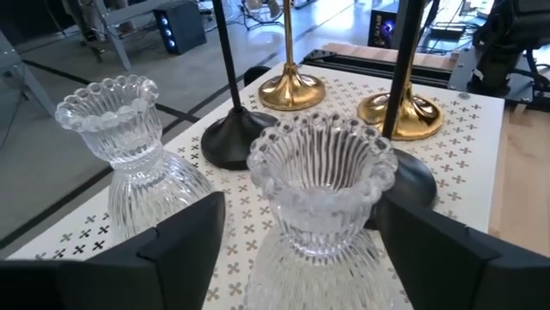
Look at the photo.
Based on the wrist camera, what up or down move of the end effector aligns it with the gold holder at pixel x=290, y=91? I need it in cm. Leave out the unit. Positive means down. -2.4
20 cm forward along the gripper axis — would that still leave it short of the black holder at pixel x=229, y=134? Yes or no? no
Is the target, the black holder at pixel x=229, y=134, left or right of where the fingers are? left
How far to go forward till I'm level with the gold holder at pixel x=290, y=91? I need it in cm. Leave out the unit. 17.7
